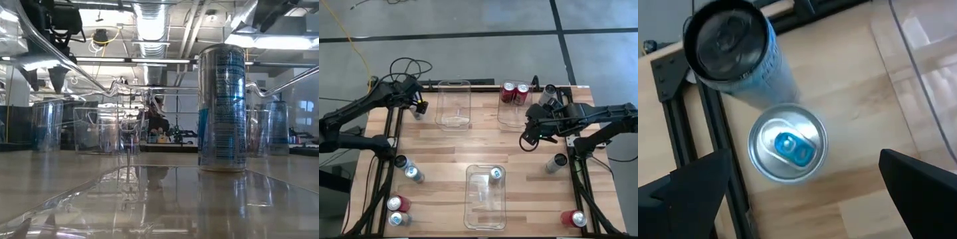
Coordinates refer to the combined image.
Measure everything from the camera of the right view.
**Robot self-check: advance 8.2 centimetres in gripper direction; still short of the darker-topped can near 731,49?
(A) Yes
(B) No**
(B)

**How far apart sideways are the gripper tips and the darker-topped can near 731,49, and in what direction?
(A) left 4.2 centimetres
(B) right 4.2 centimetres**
(A)

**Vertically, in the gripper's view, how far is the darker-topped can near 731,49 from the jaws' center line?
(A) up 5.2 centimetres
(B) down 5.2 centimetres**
(A)

